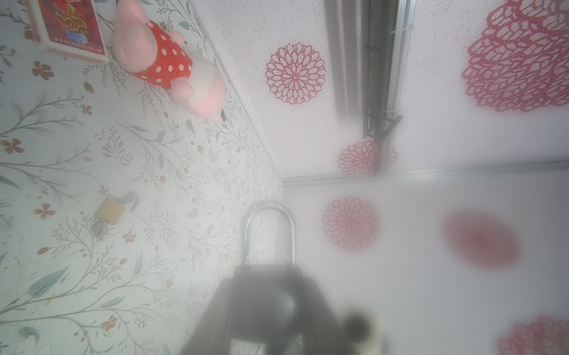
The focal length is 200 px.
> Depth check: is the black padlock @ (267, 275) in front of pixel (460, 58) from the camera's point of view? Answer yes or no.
Yes.
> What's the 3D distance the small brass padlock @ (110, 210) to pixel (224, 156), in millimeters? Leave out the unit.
278
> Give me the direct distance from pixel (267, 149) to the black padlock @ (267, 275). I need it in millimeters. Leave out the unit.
723
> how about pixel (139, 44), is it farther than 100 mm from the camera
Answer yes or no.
Yes.
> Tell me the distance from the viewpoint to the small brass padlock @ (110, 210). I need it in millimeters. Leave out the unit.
247
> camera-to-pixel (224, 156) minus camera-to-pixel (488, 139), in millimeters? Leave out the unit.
-110
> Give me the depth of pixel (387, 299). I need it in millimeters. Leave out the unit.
601
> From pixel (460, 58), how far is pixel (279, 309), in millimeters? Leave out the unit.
666
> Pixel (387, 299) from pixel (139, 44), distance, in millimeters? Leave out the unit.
802
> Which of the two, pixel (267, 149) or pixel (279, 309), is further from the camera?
pixel (267, 149)
